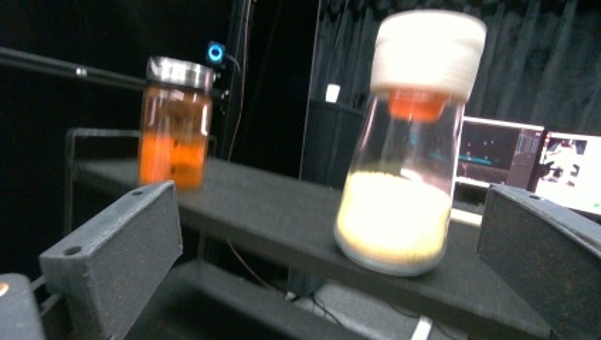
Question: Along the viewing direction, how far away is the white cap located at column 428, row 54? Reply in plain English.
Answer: The depth is 15.3 centimeters.

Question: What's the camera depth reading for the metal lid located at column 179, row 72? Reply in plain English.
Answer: 23.4 centimeters or so.

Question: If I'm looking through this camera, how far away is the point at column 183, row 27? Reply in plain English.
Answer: I'd say 123.3 centimeters.

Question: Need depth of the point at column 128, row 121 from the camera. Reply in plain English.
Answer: I'd say 109.7 centimeters.

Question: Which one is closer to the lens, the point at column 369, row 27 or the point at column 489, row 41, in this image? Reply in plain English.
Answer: The point at column 489, row 41 is nearer the lens.

